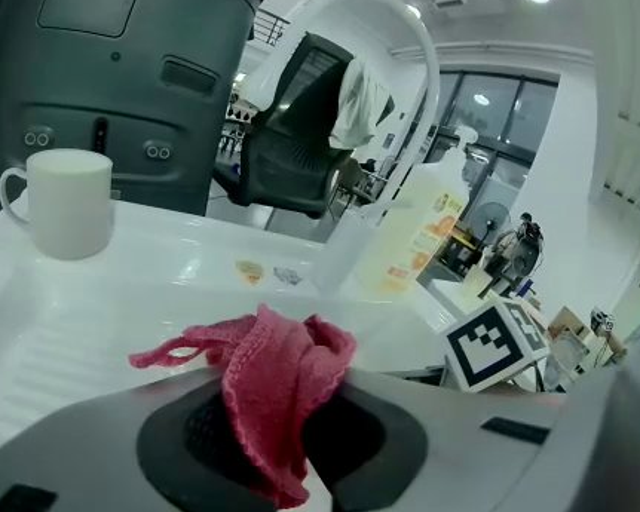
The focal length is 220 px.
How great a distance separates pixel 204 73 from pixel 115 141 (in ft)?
0.74

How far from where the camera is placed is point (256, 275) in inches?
11.22

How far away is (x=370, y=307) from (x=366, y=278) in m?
0.05

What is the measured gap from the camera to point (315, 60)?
553 mm

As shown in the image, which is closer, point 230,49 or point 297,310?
point 297,310

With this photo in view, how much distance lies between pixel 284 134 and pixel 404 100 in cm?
669.7

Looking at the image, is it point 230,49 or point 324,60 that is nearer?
point 230,49

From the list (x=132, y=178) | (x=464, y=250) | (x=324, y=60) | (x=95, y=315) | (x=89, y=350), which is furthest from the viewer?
(x=464, y=250)

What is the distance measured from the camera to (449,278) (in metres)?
3.57

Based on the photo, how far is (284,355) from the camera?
0.09m

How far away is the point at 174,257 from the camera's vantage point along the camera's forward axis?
0.23m

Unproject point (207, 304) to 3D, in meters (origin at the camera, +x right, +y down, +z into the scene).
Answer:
(-0.122, 0.055, 0.223)

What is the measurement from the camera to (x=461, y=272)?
3793mm

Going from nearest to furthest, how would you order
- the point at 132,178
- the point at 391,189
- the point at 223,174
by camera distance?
the point at 391,189 → the point at 132,178 → the point at 223,174

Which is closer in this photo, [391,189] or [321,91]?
[391,189]

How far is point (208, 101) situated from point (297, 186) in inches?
21.38

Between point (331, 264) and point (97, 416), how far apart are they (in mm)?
300

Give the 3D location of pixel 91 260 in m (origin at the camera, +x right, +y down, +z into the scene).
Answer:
(-0.232, 0.006, 0.158)

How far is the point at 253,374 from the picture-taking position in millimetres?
79

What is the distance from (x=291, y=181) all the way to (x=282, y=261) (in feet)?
2.04

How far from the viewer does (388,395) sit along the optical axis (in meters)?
0.07

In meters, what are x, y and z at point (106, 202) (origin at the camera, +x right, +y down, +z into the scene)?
(-0.214, -0.055, 0.161)

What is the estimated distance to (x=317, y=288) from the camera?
0.33 meters
